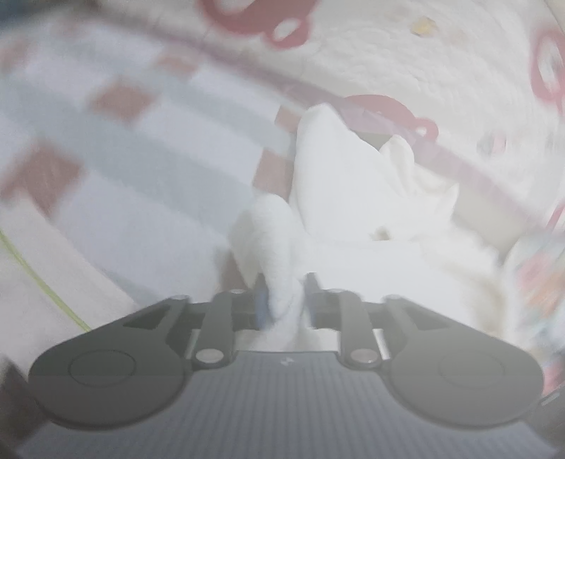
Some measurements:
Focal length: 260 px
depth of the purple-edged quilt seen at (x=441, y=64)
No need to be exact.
33 cm.

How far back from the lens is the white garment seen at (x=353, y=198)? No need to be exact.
27 cm.

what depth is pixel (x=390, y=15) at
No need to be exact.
29 cm.

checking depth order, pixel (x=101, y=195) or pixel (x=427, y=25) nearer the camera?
Pixel (x=101, y=195).

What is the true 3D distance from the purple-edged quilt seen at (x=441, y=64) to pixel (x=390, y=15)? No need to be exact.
12 cm.

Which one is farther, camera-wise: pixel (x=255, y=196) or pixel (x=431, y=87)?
Pixel (x=431, y=87).

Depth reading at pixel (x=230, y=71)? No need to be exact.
37 cm.

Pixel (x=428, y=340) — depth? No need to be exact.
6 cm.

